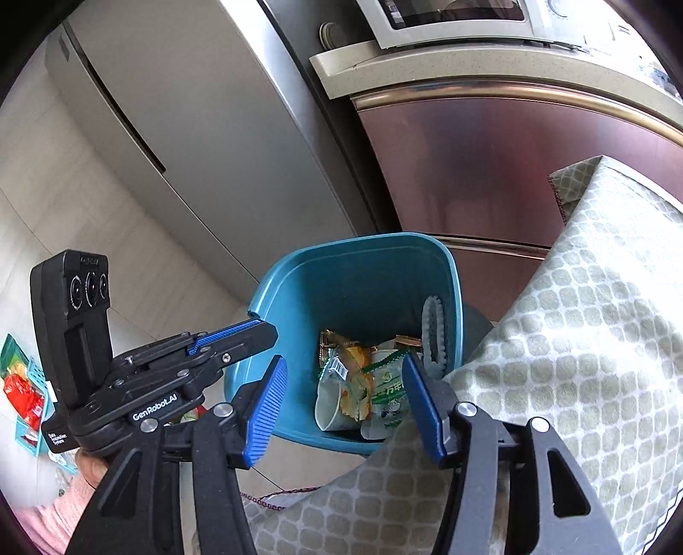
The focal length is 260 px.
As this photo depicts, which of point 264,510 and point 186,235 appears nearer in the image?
point 264,510

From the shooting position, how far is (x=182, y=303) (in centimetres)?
107.7

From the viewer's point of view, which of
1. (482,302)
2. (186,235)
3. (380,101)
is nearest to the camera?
(380,101)

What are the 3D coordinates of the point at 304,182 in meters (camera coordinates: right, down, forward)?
(-0.069, -0.200, 0.429)

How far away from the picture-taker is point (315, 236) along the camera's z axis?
557 mm

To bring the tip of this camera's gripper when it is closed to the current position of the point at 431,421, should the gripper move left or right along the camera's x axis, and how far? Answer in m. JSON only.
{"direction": "right", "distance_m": 0.028}

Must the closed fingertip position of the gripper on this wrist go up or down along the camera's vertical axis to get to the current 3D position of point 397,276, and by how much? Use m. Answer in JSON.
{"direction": "up", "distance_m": 0.057}

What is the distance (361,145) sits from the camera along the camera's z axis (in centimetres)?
44.2

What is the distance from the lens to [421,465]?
0.084m

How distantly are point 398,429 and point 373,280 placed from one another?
196mm

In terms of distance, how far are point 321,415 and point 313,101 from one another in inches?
18.18

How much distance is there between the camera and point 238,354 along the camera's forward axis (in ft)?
0.486

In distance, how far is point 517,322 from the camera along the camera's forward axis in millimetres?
101

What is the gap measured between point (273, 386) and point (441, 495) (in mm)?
81

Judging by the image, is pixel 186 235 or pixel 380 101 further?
pixel 186 235

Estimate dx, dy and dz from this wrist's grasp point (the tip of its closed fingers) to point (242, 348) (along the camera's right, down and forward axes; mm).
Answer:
(-63, -4, 21)

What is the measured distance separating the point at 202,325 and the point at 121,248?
56.2cm

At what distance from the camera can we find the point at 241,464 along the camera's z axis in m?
0.062

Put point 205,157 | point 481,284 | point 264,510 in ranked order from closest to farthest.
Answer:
point 264,510 < point 205,157 < point 481,284

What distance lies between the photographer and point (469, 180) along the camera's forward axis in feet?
1.240

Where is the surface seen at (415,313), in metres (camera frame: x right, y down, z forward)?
(0.085, 0.021, 0.303)

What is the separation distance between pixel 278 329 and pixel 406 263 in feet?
0.505

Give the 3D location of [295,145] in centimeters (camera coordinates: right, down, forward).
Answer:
(-7.6, -23.9, 36.3)

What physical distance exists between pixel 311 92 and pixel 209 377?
1.390 feet

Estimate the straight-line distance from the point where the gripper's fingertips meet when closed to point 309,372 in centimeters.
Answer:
21.2

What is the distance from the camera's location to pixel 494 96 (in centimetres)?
23.3

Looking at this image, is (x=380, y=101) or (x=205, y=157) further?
(x=205, y=157)
